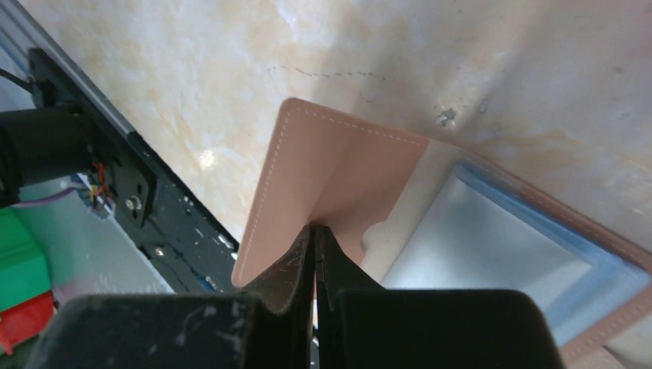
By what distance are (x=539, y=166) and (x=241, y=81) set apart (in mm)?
155

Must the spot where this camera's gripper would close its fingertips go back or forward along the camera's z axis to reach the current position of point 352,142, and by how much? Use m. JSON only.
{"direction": "back", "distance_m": 0.021}

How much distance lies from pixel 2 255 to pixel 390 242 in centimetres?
64.0

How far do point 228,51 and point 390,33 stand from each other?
99 mm

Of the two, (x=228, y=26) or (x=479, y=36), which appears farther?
(x=228, y=26)

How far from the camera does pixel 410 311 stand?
33mm

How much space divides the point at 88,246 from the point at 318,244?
1.419 ft

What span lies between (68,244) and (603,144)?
58.5cm

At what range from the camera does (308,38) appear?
0.16 metres

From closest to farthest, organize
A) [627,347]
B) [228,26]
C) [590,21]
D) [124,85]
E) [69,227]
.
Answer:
[590,21], [627,347], [228,26], [124,85], [69,227]

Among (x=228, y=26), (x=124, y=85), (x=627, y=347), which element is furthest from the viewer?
(x=124, y=85)

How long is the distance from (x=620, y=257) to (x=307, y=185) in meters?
0.12

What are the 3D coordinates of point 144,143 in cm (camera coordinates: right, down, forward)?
(-15.4, -3.7, 28.0)

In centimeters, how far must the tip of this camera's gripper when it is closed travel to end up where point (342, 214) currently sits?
1.4

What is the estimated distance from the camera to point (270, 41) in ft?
0.56

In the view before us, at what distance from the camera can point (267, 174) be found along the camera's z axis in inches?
5.65

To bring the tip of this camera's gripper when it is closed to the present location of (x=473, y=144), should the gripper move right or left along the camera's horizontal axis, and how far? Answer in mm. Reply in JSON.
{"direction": "right", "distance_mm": 64}

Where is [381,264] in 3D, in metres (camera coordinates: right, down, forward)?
(0.030, 0.042, 0.180)

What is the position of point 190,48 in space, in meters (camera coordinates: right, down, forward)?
(-0.085, -0.087, 0.207)

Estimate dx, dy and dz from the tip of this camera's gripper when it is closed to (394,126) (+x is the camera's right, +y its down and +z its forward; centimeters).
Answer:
(3.5, -4.8, 0.1)

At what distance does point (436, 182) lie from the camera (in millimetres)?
148

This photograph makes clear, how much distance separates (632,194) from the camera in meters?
0.11

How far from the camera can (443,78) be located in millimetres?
132

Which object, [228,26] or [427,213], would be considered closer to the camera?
[427,213]

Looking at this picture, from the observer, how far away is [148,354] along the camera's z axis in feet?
0.10

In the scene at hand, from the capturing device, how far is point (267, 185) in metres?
0.15
